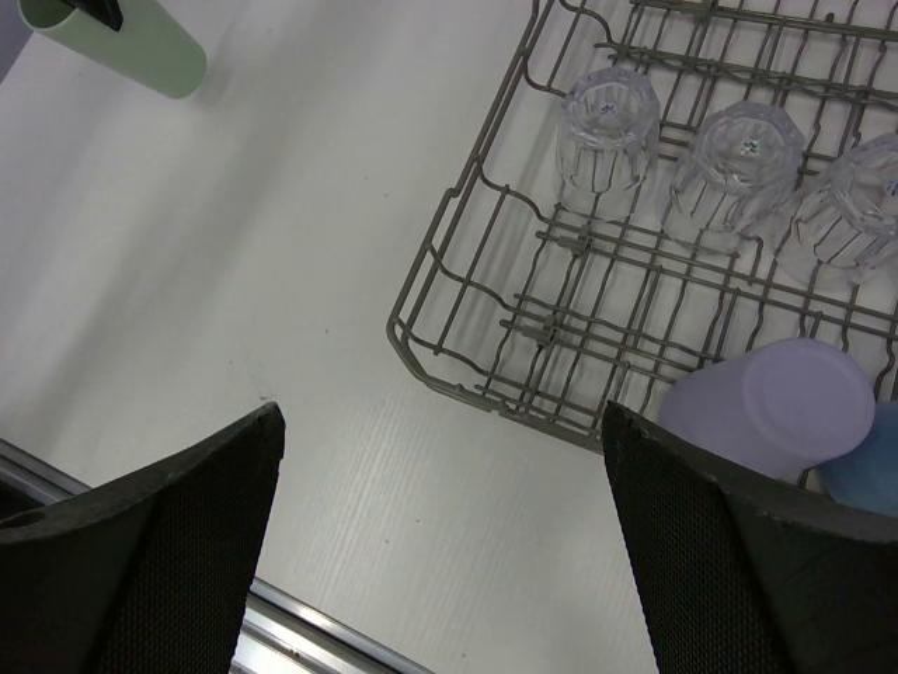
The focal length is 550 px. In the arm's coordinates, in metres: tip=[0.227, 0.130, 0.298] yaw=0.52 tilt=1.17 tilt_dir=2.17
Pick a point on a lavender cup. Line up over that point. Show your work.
Lavender cup: at (771, 400)
Where the gripper would land: (518, 475)
Offset right in the picture ≈ 0.134 m
Offset up in the picture ≈ 0.023 m
Picture right, in the arm's axes = (cos(yaw), sin(yaw)) = (cos(0.52), sin(0.52)) = (0.868, 0.497)
Picture up, in the arm's axes = (-sin(yaw), cos(yaw)) = (-0.497, 0.868)
Move = offset right · picture right + offset up · picture up = 0.134 · (0.868, 0.497) + 0.023 · (-0.497, 0.868) = (0.105, 0.087) m
Target = tip + move = (0.227, 0.130) + (0.105, 0.087) = (0.332, 0.217) m
Distance to move = √(0.105² + 0.087²) = 0.136 m
Lined up before the move (within 0.02 m)? 0.136 ≥ 0.02, so no
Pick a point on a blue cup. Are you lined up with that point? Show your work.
Blue cup: at (866, 465)
Where the gripper would land: (518, 475)
Offset right in the picture ≈ 0.209 m
Offset up in the picture ≈ -0.003 m
Picture right, in the arm's axes = (cos(yaw), sin(yaw)) = (cos(0.52), sin(0.52)) = (0.868, 0.497)
Picture up, in the arm's axes = (-sin(yaw), cos(yaw)) = (-0.497, 0.868)
Move = offset right · picture right + offset up · picture up = 0.209 · (0.868, 0.497) + (-0.003) · (-0.497, 0.868) = (0.183, 0.101) m
Target = tip + move = (0.227, 0.130) + (0.183, 0.101) = (0.410, 0.231) m
Distance to move = √(0.183² + 0.101²) = 0.209 m
Lined up (within 0.02 m)? 0.209 ≥ 0.02, so no
